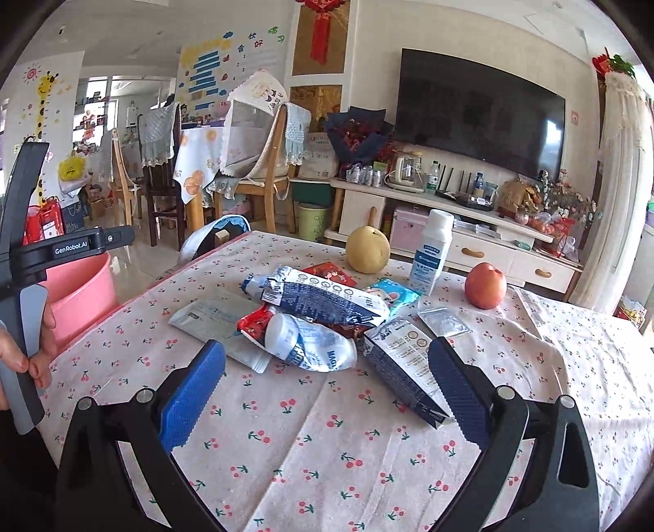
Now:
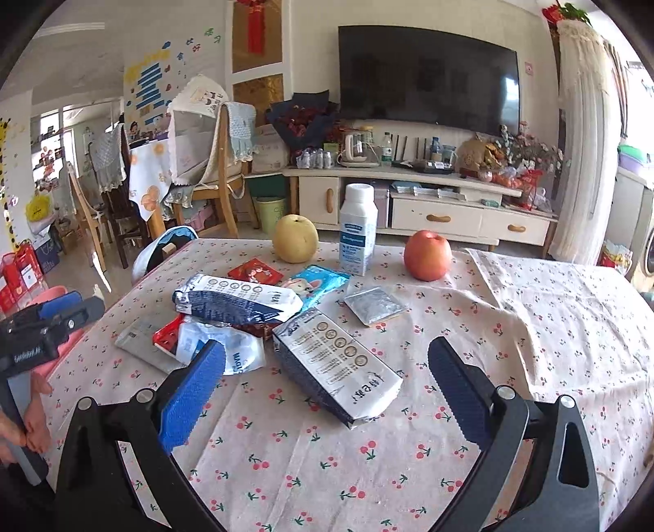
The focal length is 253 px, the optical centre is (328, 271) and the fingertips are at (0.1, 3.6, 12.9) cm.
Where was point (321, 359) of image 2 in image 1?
[416, 364]
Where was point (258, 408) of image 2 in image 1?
[347, 407]
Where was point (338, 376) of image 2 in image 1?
[432, 380]
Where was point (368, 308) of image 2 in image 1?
[440, 325]
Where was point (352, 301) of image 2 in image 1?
[425, 317]
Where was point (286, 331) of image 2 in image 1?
[379, 335]
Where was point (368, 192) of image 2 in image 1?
[449, 220]
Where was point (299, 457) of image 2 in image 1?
[391, 455]
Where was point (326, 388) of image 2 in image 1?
[424, 389]
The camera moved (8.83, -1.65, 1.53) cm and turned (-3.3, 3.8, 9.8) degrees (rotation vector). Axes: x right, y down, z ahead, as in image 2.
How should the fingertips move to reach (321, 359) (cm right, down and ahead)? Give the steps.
In image 1: (416, 364)
Lens distortion: too large to triangulate
Depth by eye ≈ 21.3 cm
Right of the camera ≈ -0.6 cm
Down from the camera ≈ 7.7 cm
From the fingertips = (right, down, depth) − fingertips = (-0.6, 7.7, 21.3) − (0.1, 3.6, 12.9) = (-0.7, 4.1, 8.4) cm
Between the fingers? no
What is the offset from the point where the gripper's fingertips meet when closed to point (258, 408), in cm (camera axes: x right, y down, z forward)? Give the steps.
In image 1: (347, 407)
Lens distortion: too large to triangulate
Depth by eye ≈ 20.0 cm
Right of the camera ≈ -6.5 cm
Down from the camera ≈ 12.5 cm
From the fingertips = (right, down, depth) − fingertips = (-6.5, 12.5, 20.0) − (0.1, 3.6, 12.9) = (-6.6, 8.9, 7.1) cm
Between the fingers? no
